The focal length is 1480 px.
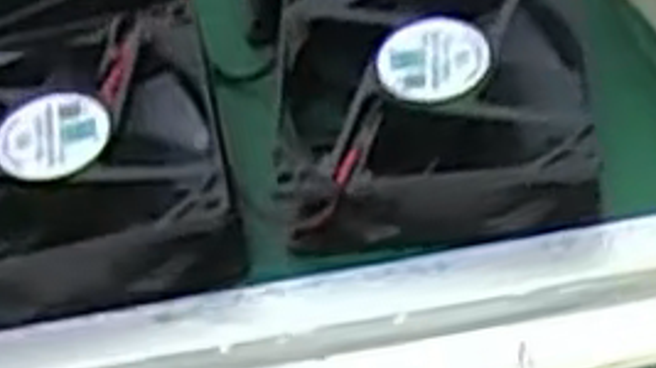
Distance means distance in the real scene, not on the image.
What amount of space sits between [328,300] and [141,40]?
0.303ft

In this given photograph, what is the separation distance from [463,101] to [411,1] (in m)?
0.04

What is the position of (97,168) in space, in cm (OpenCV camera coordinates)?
(-5.6, -0.4, 37.2)

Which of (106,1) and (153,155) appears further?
(106,1)

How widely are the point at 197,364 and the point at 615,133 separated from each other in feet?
0.43

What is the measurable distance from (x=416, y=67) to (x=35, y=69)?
0.10 m

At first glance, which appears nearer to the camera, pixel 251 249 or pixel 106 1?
pixel 251 249

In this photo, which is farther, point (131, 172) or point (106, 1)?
point (106, 1)

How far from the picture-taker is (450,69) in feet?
1.22

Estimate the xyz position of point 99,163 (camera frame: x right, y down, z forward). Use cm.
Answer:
(-5.6, -0.5, 37.3)

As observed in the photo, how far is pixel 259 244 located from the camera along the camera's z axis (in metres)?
0.38

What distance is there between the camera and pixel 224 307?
0.36m

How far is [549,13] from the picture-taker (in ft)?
1.28

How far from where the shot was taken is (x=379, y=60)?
0.38 metres

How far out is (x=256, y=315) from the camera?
35.6 cm

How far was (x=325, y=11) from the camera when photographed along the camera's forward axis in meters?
0.40

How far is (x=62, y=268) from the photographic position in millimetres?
363

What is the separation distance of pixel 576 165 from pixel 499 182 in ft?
0.06

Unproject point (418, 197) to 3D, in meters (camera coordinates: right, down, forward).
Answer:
(0.022, 0.003, 0.356)

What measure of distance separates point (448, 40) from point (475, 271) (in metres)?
0.06

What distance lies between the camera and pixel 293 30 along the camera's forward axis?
0.39 meters
